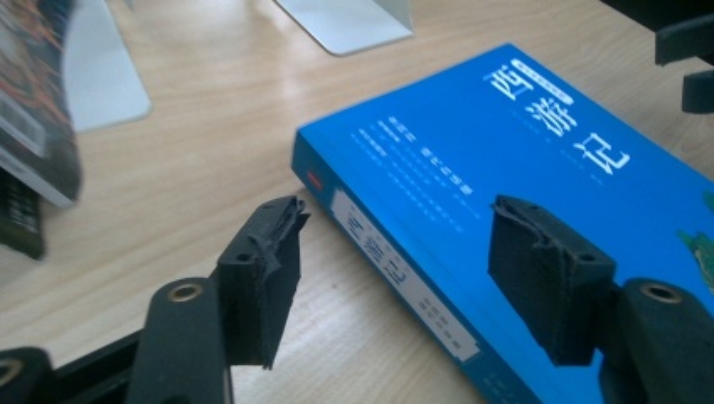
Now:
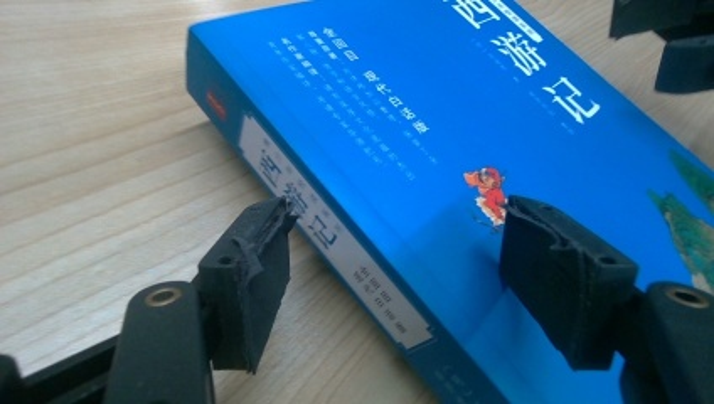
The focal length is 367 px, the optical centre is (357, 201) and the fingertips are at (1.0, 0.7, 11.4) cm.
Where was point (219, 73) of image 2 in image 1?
[317, 160]
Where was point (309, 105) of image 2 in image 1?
[381, 179]
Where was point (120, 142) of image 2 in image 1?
[246, 207]
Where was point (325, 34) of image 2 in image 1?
[391, 122]
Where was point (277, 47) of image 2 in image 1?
[356, 137]
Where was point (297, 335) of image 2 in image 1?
[376, 352]
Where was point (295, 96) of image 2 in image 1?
[371, 173]
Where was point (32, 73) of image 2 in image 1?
[189, 162]
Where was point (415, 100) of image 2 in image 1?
[460, 167]
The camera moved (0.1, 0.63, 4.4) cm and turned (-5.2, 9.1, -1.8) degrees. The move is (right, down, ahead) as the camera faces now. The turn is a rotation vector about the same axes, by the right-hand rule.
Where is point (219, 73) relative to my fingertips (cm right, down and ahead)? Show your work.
Same point in image 1: (317, 160)
Lens distortion: small
With the camera's turn undone = (317, 160) rotated by (5.2, -9.1, 1.8) degrees = (257, 122)
Parallax in y = 122 - 73 = 49 px
Pixels from centre = 122 - 201 = -79 px
Depth = (focal length * move down - pixels from centre * move ahead) / parallax = (367 * 0.63 - (-79) * 4.4) / 49 = (231.21 - (-347.6)) / 49 = 578.81 / 49 = 11.8 cm
Right of the camera = (x - centre x) * depth / focal length = (219 - 357) * 11.8 / 367 = -4.4 cm
Down from the camera = (y - centre y) * depth / focal length = (73 - 201) * 11.8 / 367 = -4.1 cm
Offset = (right, down, depth) - fingertips = (-4.4, -4.1, 11.8) - (1.0, 0.7, 11.4) = (-5.4, -4.8, 0.4) cm
Would closing now pinch that exact spot? no
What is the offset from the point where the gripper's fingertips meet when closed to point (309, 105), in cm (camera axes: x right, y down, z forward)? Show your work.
Same point in image 1: (381, 179)
Lens distortion: small
With the camera's turn undone = (381, 179) rotated by (5.2, -9.1, 1.8) degrees = (324, 145)
Parallax in y = 145 - 105 = 40 px
Pixels from centre = 145 - 201 = -56 px
Depth = (focal length * move down - pixels from centre * move ahead) / parallax = (367 * 0.63 - (-56) * 4.4) / 40 = (231.21 - (-246.4)) / 40 = 477.61 / 40 = 11.9 cm
Right of the camera = (x - centre x) * depth / focal length = (309 - 357) * 11.9 / 367 = -1.6 cm
Down from the camera = (y - centre y) * depth / focal length = (105 - 201) * 11.9 / 367 = -3.1 cm
Offset = (right, down, depth) - fingertips = (-1.6, -3.1, 11.9) - (1.0, 0.7, 11.4) = (-2.6, -3.8, 0.5) cm
Would closing now pinch that exact spot? no
